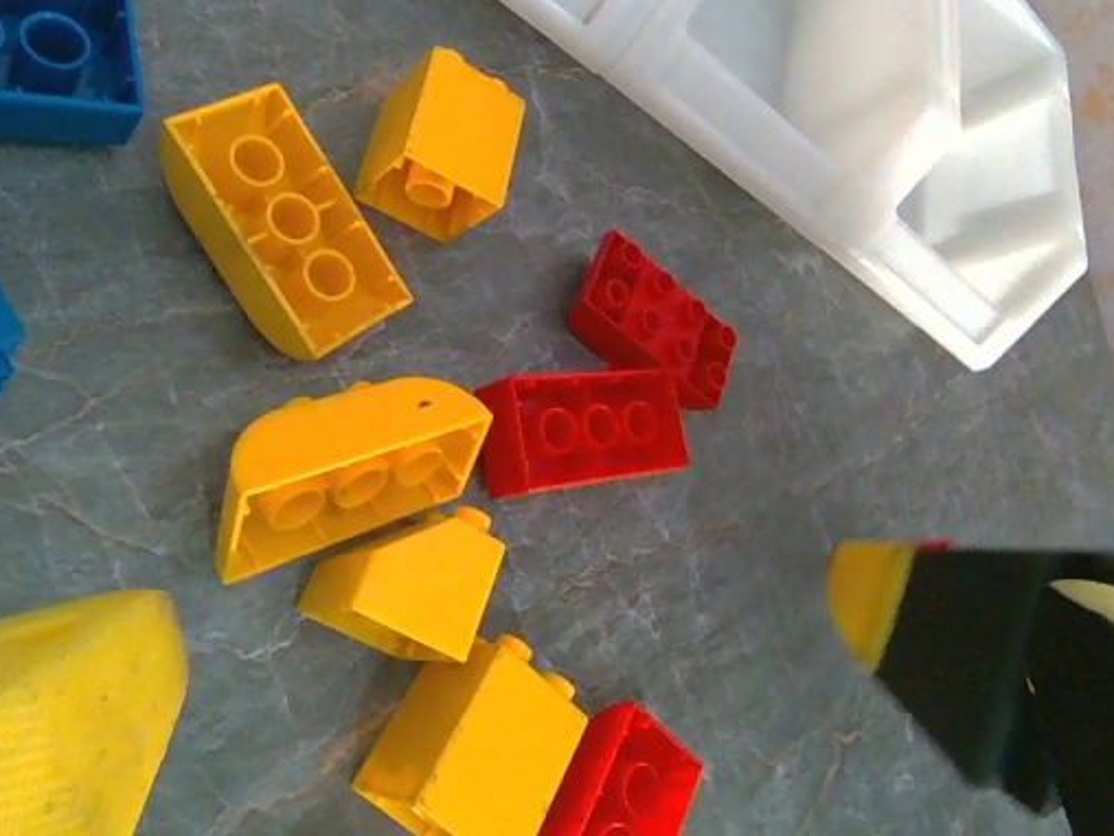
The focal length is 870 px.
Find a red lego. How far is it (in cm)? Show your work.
Pixel: (586, 428)
Endpoints: (571, 374), (588, 482)
Size in the image = √((588 − 571)² + (482 − 374)²) = 109 px
Actual size ≈ 3.2 cm
Distance = focal length × actual size ÷ size in the image = 870 × 3.2 ÷ 109 = 25.5 cm
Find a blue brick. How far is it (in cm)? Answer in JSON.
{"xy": [12, 51], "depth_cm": 18.3}
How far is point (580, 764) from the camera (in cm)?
22.3
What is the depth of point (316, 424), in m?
0.189
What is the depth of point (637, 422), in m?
0.268
